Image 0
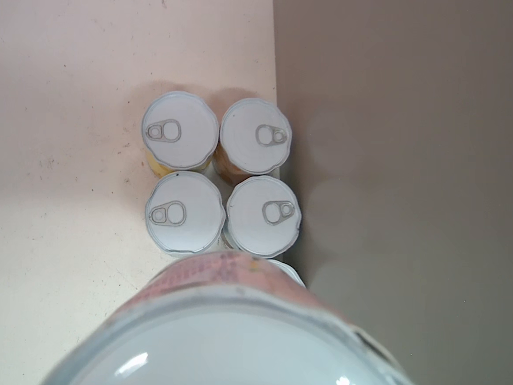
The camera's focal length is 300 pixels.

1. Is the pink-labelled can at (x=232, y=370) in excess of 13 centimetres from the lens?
nope
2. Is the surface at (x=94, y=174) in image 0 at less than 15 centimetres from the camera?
nope
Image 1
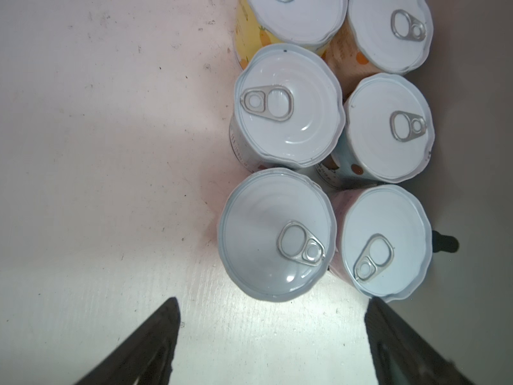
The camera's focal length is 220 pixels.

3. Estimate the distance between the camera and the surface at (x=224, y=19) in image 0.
I'd estimate 39.0 centimetres.
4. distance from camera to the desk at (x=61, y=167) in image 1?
I'd estimate 16.8 centimetres.
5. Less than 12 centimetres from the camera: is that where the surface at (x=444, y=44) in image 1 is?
nope
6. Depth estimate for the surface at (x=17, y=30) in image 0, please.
31.2 centimetres, roughly.
